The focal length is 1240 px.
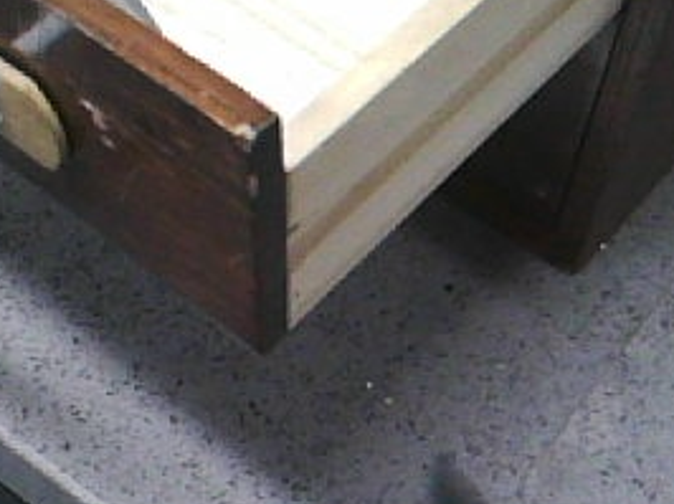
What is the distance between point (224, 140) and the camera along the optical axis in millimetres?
239

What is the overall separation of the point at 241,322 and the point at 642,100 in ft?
0.545

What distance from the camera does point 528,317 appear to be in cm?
43.4

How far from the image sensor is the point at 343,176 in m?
0.269

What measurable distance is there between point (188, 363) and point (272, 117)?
0.194 meters

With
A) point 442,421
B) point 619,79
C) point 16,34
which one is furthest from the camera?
point 442,421

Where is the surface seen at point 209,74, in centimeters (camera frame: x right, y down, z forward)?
(-2.5, -3.5, 24.2)

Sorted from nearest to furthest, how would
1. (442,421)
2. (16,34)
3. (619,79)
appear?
(16,34) < (619,79) < (442,421)

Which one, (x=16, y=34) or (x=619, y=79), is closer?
(x=16, y=34)

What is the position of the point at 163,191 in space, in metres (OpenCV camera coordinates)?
(-0.038, -0.013, 0.269)

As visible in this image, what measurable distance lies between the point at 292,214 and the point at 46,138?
0.065 metres

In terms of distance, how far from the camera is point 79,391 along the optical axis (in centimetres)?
40.7

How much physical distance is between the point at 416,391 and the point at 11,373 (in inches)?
5.28

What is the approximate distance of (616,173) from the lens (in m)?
0.412

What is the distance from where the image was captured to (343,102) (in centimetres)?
25.6

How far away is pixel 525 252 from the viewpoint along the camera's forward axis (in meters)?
0.452

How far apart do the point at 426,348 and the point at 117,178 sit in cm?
17.1

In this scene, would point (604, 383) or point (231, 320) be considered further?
point (604, 383)

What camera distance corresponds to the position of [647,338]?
1.416 feet

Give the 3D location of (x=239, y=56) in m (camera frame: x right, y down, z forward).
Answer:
(-0.026, -0.052, 0.335)

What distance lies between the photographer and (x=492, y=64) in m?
0.302

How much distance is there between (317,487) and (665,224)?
170 millimetres
